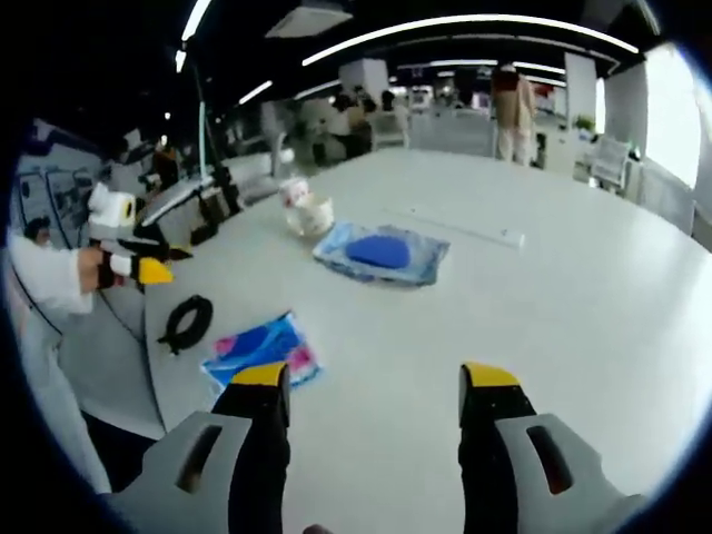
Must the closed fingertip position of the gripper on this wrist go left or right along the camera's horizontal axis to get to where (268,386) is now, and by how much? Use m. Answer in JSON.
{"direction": "left", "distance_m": 0.051}

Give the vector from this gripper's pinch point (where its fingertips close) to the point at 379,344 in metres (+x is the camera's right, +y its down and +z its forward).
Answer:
(0.001, 0.040, 0.127)

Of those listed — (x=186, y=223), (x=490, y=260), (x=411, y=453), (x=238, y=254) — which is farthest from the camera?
(x=186, y=223)

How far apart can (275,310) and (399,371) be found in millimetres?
195

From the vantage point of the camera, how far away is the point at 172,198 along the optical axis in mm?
513

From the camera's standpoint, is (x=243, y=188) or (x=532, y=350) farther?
(x=243, y=188)

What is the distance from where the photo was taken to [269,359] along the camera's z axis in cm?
23.3

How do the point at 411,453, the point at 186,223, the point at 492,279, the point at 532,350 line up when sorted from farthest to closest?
the point at 186,223
the point at 492,279
the point at 532,350
the point at 411,453

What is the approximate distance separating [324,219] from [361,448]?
35.9 cm

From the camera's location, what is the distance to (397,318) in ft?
0.920

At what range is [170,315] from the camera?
0.994ft

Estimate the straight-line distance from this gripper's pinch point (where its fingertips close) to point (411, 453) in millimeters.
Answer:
119

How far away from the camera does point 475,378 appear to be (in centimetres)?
8.4

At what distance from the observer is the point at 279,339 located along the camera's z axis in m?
0.239

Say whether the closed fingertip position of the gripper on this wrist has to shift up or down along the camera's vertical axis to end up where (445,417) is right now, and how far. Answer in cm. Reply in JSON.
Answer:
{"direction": "down", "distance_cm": 9.1}

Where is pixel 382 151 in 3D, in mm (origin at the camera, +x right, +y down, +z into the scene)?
(61, -515, 1044)

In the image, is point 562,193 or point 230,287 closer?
point 230,287

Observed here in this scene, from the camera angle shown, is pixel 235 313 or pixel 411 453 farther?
pixel 235 313

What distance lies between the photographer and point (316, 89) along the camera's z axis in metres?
3.790

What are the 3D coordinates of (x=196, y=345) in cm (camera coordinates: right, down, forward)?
(-26.3, 13.0, 27.0)

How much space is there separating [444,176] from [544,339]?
58.1cm

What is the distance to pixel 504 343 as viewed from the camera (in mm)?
224

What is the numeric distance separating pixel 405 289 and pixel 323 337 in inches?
4.98

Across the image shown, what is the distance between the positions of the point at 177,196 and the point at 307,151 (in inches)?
177.12

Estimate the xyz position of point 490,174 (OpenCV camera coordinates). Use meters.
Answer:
(0.394, -0.280, 0.665)

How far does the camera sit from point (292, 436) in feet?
0.567

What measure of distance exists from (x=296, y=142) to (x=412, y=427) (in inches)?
204.56
